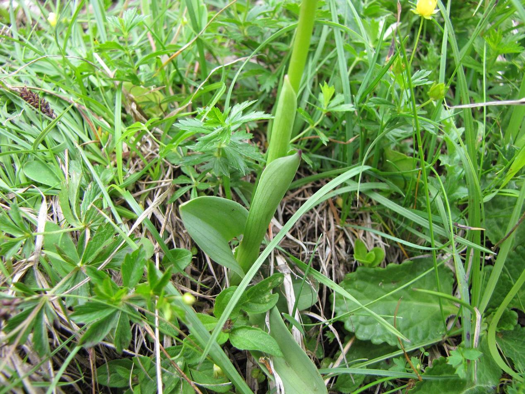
Prompt: Taking depth into account, what's the distance between the rosette of leaves at [223, 141] and the narrow strap-shaped leaf at [265, 206] in cm?
Response: 3.4 centimetres.

Prompt: how far is it the green stem at [422, 173] to point [225, 129]
(in cm)
Response: 8.9 centimetres.

Prompt: Estimate depth: the narrow strap-shaped leaf at [265, 206]. (in cm)
Response: 19.4 centimetres.

Prompt: Checking: how far is the green stem at [422, 173] from my camera right now in cm?
Response: 20.9 centimetres.

